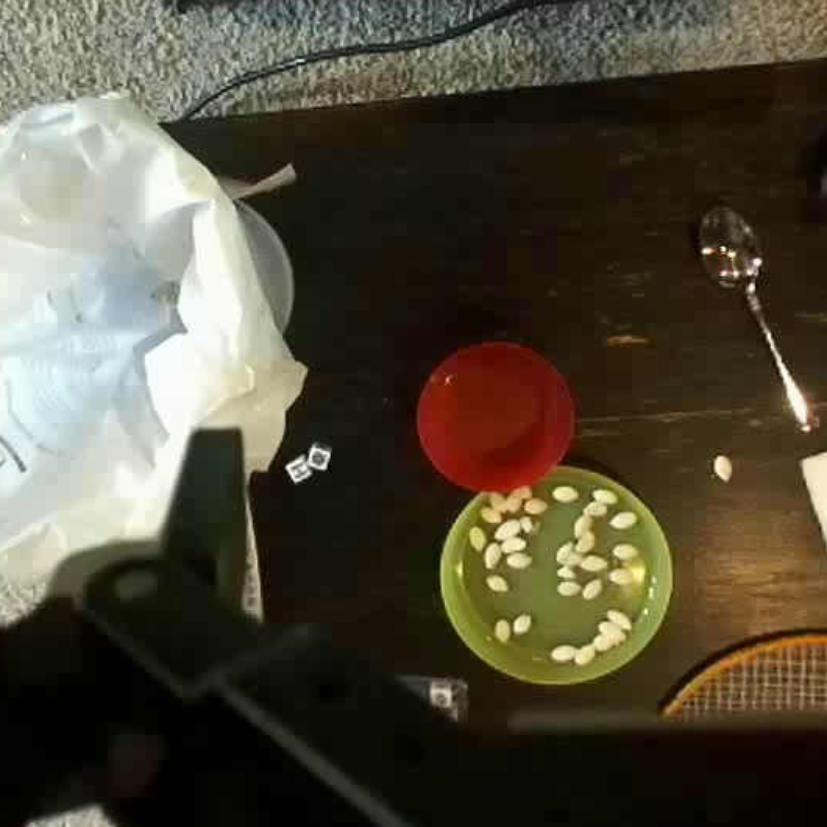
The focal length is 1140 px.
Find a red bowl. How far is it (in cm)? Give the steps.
Position in the image: (493, 417)
Opposite edges: (417, 417), (574, 417)
Size in the image = 574 − 417 = 157 px
Actual size ≈ 12.6 cm
Depth = focal length × actual size ÷ size in the image = 1140 × 12.6 ÷ 157 = 91.5 cm
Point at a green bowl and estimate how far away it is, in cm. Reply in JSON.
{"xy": [543, 610], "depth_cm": 94.3}
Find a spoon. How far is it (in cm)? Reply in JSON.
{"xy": [757, 303], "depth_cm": 89.1}
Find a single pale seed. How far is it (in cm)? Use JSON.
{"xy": [721, 467], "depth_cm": 91.5}
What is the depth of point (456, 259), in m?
0.915
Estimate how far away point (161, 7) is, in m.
1.273
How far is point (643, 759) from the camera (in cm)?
9.4
